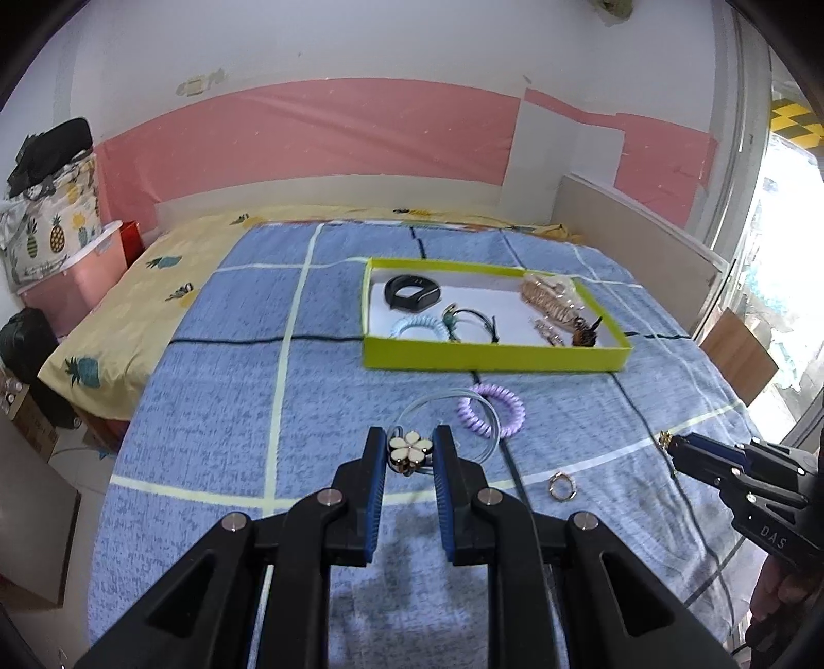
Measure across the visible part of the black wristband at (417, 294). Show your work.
Physical size ≈ 6.0 cm
Opposite edges: (385, 288), (439, 298)
Size in the image = √((439 - 385)² + (298 - 288)²) = 55 px
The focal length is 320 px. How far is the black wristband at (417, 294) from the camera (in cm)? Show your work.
Distance from the camera = focal length · physical size / size in the image = 320 · 6.0 / 55 = 34.9 cm
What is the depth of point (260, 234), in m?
0.46
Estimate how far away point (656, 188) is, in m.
0.76
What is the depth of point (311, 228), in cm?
48.8
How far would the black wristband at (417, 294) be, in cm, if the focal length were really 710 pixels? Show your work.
Distance from the camera = focal length · physical size / size in the image = 710 · 6.0 / 55 = 77.5 cm
